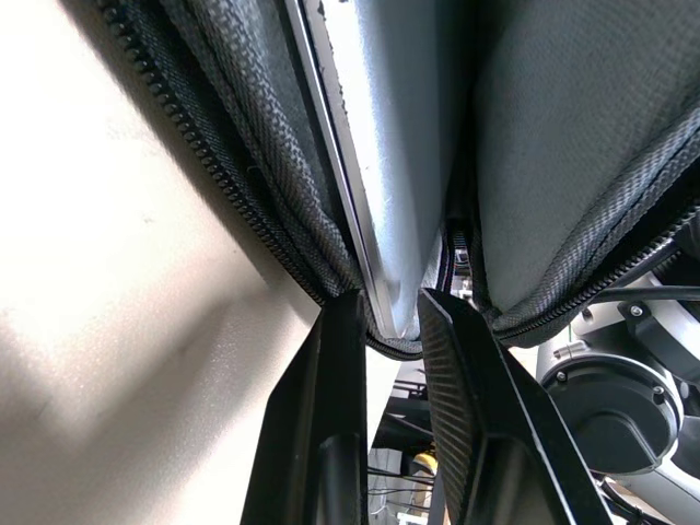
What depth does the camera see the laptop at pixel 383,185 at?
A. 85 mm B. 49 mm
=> A.
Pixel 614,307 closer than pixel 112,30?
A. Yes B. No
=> B.
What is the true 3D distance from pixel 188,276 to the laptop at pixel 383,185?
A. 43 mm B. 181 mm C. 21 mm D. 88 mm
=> A.
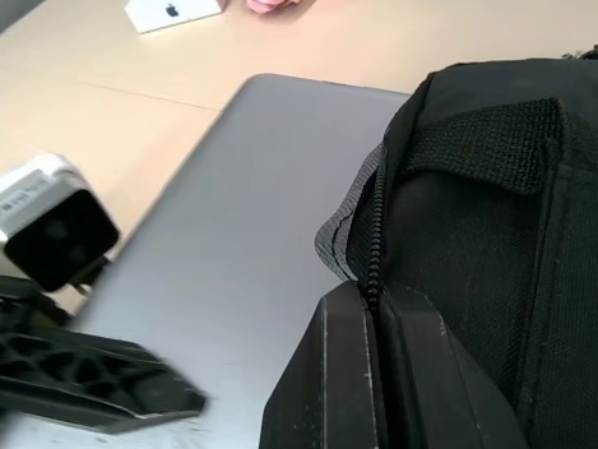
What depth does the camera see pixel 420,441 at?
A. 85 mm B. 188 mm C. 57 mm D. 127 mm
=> C.
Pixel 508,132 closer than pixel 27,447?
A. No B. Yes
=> B.
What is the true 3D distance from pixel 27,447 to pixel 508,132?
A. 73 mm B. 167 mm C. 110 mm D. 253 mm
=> B.
